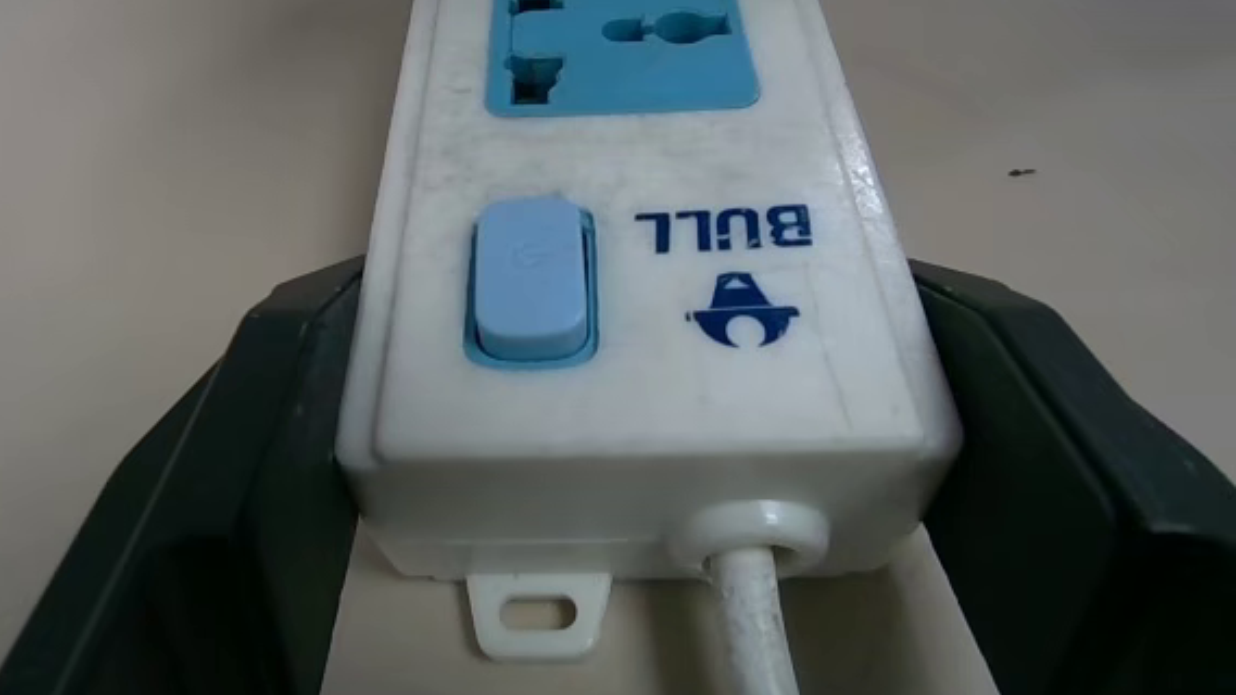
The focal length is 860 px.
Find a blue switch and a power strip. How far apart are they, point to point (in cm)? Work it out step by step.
Blue switch: pixel (528, 292), depth ≈ 7.7 cm
Power strip: pixel (644, 357), depth ≈ 7.6 cm
Gap across the image ≈ 1.2 cm
Depth gap = 7.7 - 7.6 = 0.1 cm
Straight-line distance = √(gap across the image² + depth gap²) = √(1.2² + 0.1²) = 1.2 cm
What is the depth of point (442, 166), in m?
0.095
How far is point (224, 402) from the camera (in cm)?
6.9
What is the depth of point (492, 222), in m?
0.086
